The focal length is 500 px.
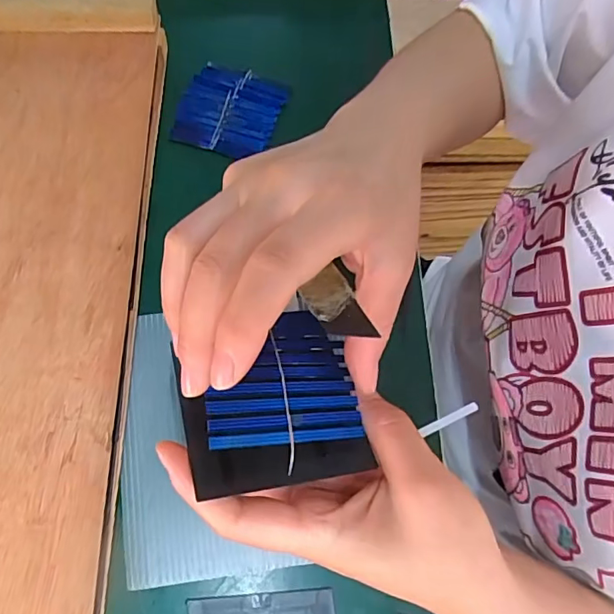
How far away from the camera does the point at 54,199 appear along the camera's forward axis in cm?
30.1

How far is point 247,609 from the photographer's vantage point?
0.864 ft

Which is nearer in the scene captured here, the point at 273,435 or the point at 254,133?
the point at 273,435

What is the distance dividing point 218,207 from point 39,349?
14.9 centimetres

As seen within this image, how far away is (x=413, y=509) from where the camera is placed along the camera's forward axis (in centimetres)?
20.7

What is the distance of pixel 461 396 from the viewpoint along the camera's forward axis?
394mm

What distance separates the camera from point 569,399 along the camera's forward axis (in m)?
0.28

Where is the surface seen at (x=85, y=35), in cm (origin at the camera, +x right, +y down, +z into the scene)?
(-16.2, -19.6, 34.9)

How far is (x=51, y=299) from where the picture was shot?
0.28 metres

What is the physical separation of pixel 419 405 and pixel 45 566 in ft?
0.75

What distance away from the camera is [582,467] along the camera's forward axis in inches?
10.55

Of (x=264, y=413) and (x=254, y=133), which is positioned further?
(x=254, y=133)

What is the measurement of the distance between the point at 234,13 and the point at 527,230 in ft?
0.97

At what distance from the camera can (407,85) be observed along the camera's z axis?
297 millimetres

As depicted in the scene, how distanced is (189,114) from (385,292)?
23.9 centimetres

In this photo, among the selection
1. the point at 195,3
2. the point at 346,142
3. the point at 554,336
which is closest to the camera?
the point at 346,142

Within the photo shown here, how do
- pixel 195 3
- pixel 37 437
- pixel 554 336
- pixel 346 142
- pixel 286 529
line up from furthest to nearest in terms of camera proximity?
pixel 195 3
pixel 554 336
pixel 37 437
pixel 346 142
pixel 286 529

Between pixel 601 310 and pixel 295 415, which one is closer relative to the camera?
pixel 295 415

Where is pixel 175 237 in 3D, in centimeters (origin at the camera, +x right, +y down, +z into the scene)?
(-5.3, -2.7, 19.3)

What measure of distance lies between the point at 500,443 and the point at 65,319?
279 mm

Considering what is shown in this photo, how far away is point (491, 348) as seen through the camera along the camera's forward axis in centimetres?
32.9

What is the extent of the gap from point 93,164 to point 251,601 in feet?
0.93

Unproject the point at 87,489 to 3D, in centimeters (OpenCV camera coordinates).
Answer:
(-11.5, 9.5, 24.3)
